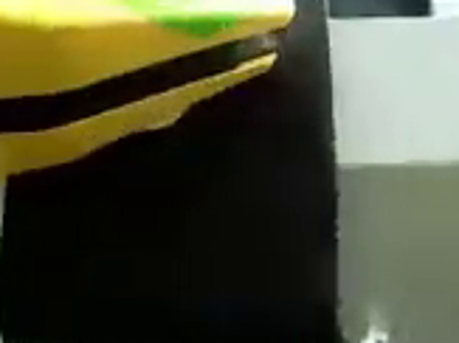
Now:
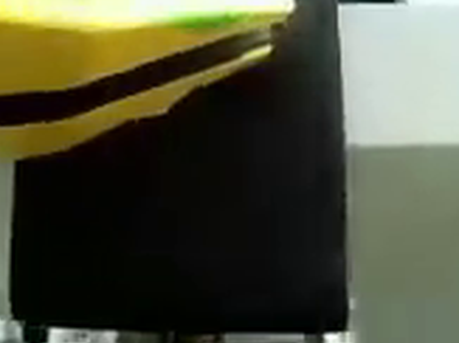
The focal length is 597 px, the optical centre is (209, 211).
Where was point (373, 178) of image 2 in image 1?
[381, 197]
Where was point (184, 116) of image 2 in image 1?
[187, 132]
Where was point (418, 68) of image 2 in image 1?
[426, 82]
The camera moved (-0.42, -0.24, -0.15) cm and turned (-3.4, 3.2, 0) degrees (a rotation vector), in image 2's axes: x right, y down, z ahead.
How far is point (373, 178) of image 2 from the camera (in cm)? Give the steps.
Match in image 1: (381, 197)
Lens distortion: too large to triangulate
Estimated depth ≈ 9.6 cm
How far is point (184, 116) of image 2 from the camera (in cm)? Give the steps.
Match in image 1: (187, 132)
Lens distortion: small
Corrected for the turn = (187, 132) rotated by (3.4, -3.2, 0) degrees = (153, 95)
Disparity in x = 153 - 184 = -31 px
Pixels from centre = 153 - 209 = -56 px
Depth = (focal length × move right - pixels from centre × move ahead) / disparity = (597 × (-0.42) - (-56) × (-0.15)) / (-31) = (-250.74 - 8.4) / (-31) = -259.14 / (-31) = 8.4 cm
